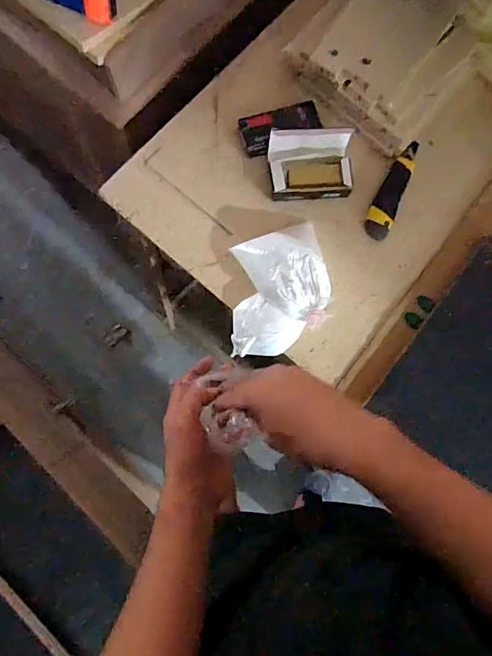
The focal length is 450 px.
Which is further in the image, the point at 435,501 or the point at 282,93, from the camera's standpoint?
the point at 282,93

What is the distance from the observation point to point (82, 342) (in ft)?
4.617

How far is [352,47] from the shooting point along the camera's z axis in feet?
2.112

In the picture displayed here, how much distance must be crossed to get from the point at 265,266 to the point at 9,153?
4.296ft

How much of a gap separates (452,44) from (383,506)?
0.675 m

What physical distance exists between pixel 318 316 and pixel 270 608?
35.0 centimetres

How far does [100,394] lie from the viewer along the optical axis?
138.9 centimetres

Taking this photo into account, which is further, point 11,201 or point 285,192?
point 11,201

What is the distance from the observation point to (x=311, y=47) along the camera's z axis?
658 mm

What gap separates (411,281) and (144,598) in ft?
1.737

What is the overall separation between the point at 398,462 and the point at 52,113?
1470 millimetres

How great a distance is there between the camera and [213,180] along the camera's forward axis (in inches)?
27.09

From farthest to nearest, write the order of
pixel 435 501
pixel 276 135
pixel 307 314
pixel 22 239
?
pixel 22 239
pixel 276 135
pixel 307 314
pixel 435 501

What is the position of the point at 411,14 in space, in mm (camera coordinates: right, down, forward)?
(239, -452, 649)

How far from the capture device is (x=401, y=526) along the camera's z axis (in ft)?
1.276

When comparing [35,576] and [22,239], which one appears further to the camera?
[22,239]

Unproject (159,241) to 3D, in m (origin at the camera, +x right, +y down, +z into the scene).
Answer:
(-0.128, -0.128, 0.668)

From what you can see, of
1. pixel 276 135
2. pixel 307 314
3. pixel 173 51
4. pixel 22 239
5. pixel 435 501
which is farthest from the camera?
pixel 22 239

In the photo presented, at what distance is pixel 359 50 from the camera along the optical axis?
64.2 cm

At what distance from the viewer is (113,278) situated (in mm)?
1443

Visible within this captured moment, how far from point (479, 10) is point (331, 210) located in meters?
0.355

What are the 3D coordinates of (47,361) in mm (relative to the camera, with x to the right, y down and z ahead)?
(-615, 105, 1395)

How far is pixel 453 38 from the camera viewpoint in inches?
26.62
